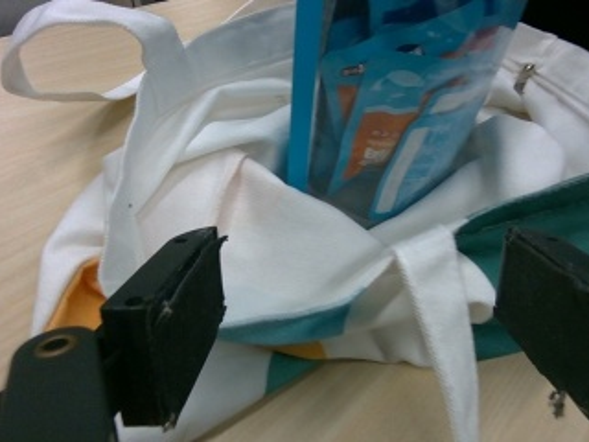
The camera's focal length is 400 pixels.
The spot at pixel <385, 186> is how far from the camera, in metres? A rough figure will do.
0.21 m

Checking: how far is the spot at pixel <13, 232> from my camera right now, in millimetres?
229 mm

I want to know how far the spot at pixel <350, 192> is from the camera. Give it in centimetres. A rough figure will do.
21 cm

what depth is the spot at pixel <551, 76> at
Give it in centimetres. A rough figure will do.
28 cm

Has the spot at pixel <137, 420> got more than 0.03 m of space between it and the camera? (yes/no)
Yes

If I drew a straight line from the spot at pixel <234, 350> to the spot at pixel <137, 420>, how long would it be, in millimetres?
116 mm

